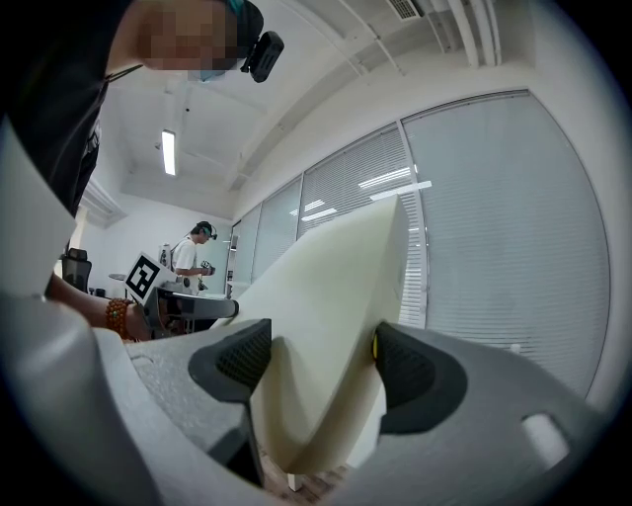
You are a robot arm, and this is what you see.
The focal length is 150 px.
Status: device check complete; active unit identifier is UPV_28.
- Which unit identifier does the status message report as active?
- UPV_28
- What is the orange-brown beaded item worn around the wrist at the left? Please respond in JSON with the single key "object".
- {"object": "bracelet"}
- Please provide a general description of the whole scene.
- The photograph shows a wide-angle view of a white indoor room with glass panels along one side. In the foreground, a gripper with dark, textured fingertips holds a smooth, pale, angular object. One individual leans in close at the upper left, while another stands farther back in the room.
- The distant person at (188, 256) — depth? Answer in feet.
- It's roughly 4.2 feet from the lens.
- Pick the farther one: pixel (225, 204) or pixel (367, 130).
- Pixel (225, 204).
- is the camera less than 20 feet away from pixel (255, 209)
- Yes
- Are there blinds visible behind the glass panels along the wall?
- Yes, blinds are visible behind the glass panels.
